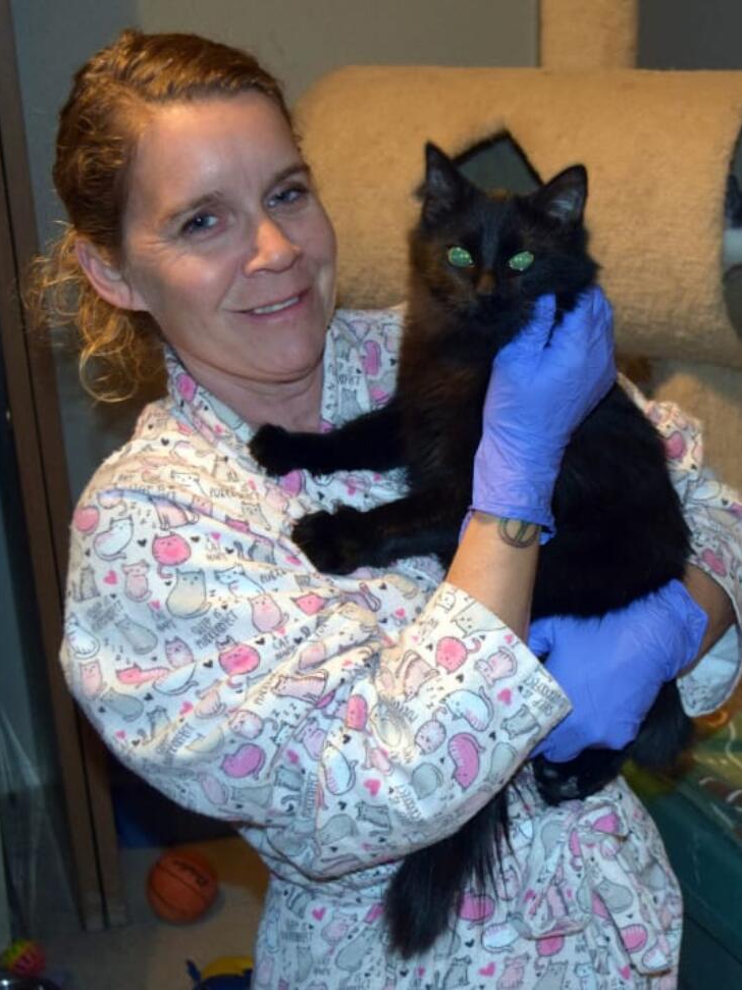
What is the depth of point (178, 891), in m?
2.668
